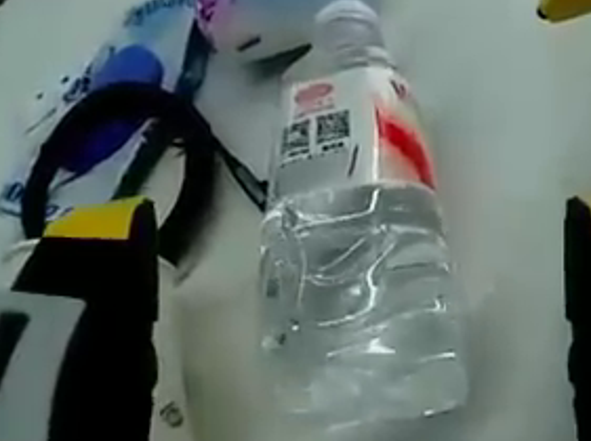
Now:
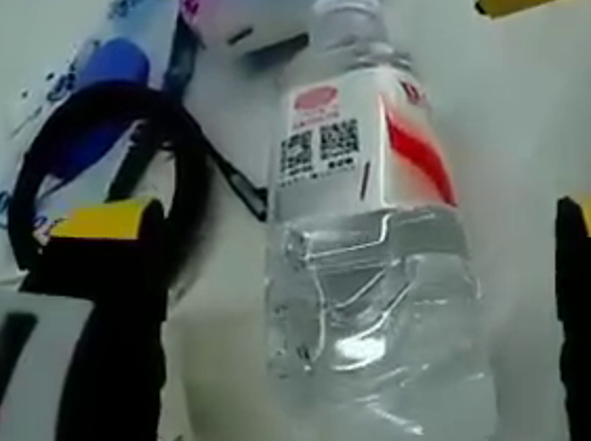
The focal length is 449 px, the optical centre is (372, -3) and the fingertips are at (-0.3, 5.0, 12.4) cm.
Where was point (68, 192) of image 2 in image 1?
[80, 183]
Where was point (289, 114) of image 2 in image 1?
[290, 107]
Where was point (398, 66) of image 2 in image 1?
[388, 66]
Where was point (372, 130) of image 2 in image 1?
[362, 120]
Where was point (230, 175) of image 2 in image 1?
[235, 168]
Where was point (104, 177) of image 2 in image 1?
[115, 170]
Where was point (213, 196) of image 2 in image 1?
[218, 188]
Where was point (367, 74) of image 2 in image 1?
[360, 72]
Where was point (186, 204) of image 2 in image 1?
[192, 195]
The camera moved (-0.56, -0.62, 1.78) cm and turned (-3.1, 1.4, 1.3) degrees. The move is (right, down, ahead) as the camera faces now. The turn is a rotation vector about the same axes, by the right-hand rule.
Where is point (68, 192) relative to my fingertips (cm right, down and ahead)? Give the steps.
In image 1: (80, 183)
Lens distortion: too large to triangulate
Depth ≈ 18.4 cm
Right of the camera ≈ -16.5 cm
Down from the camera ≈ 10.5 cm
From the fingertips = (right, down, depth) - fingertips = (-16.5, 10.5, 18.4) - (-0.3, 5.0, 12.4) = (-16.2, 5.5, 6.0) cm
Would closing now pinch that exact spot? no
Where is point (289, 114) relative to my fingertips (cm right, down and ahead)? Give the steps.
In image 1: (290, 107)
Lens distortion: small
Without the rotation = (290, 107) rotated by (3.1, -1.4, -1.3) degrees = (282, 84)
Shift in y = 84 - 114 = -30 px
Pixels from centre = 84 - (-3) = 87 px
Depth = (focal length * move down - pixels from centre * move ahead) / shift = (449 * (-0.62) - 87 * 1.78) / (-30) = (-278.38 - 154.86) / (-30) = -433.24 / (-30) = 14.4 cm
Right of the camera ≈ -2.8 cm
Down from the camera ≈ 3.9 cm
From the fingertips = (right, down, depth) - fingertips = (-2.8, 3.9, 14.4) - (-0.3, 5.0, 12.4) = (-2.5, -1.1, 2.0) cm
Would closing now pinch that exact spot? no
